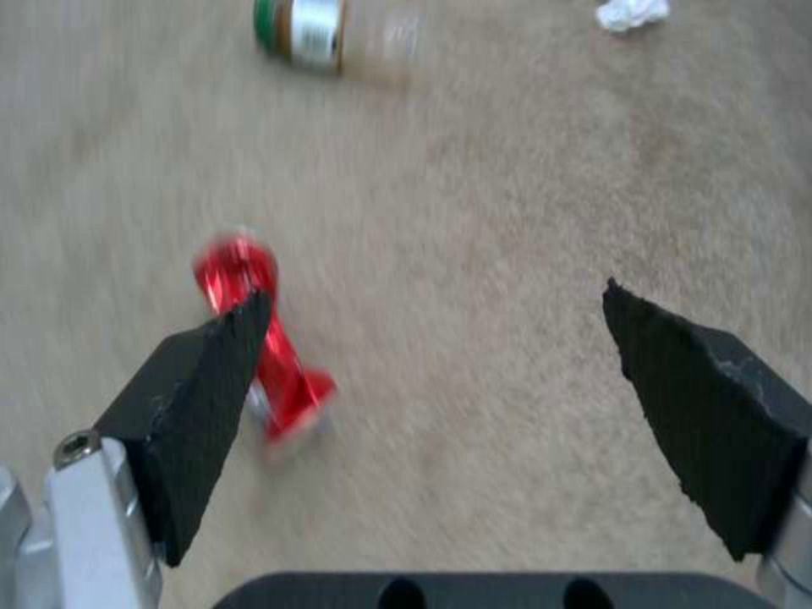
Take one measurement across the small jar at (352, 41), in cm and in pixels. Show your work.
Actual size ≈ 17.9 cm
Edge pixels: (258, 41), (417, 41)
Size in the image = 417 − 258 = 159 px
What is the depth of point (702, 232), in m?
0.43
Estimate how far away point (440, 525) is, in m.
0.27
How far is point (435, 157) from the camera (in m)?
0.42
